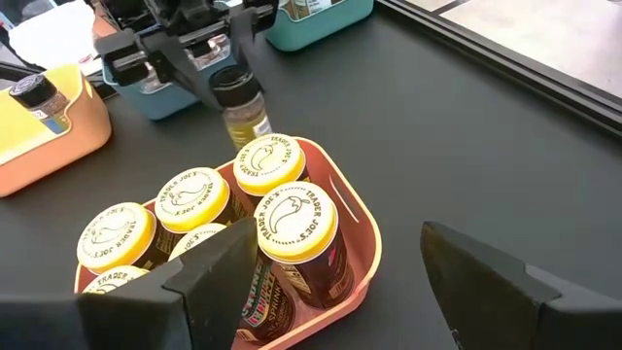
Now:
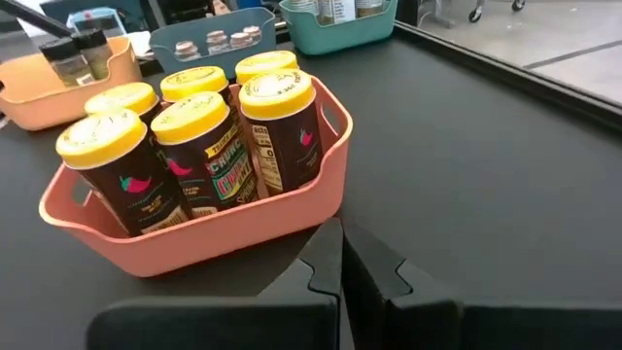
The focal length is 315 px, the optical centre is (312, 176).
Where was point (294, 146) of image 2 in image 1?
[325, 270]
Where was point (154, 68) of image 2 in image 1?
[111, 90]
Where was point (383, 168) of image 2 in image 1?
[400, 221]
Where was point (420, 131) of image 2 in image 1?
[430, 163]
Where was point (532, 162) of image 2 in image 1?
[551, 198]
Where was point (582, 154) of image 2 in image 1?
[601, 181]
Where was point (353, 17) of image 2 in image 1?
[329, 3]
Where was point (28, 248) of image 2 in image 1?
out of view
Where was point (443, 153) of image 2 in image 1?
[459, 192]
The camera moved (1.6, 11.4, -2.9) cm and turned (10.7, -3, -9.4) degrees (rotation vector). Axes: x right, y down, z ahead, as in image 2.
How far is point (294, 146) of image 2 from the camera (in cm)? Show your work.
Match in image 1: (325, 270)
Lens distortion: small
Corrected for the turn = (325, 270) rotated by (-10.7, 3, 9.4) degrees = (321, 341)
Parallax in y = 341 − 146 = 195 px
Pixels from centre = 341 − 176 = 165 px
Depth = (focal length × move down − pixels from centre × move ahead) ÷ parallax = (315 × 11.4 − 165 × (-2.9)) ÷ 195 = (3591 − (-478.5)) ÷ 195 = 4069.5 ÷ 195 = 20.9 cm
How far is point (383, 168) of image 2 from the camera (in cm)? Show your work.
Match in image 1: (400, 221)
Lens distortion: small
Corrected for the turn = (400, 221) rotated by (-10.7, 3, 9.4) degrees = (409, 301)
Parallax in y = 301 − 168 = 133 px
Pixels from centre = 301 − 176 = 125 px
Depth = (focal length × move down − pixels from centre × move ahead) ÷ parallax = (315 × 11.4 − 125 × (-2.9)) ÷ 133 = (3591 − (-362.5)) ÷ 133 = 3953.5 ÷ 133 = 29.7 cm
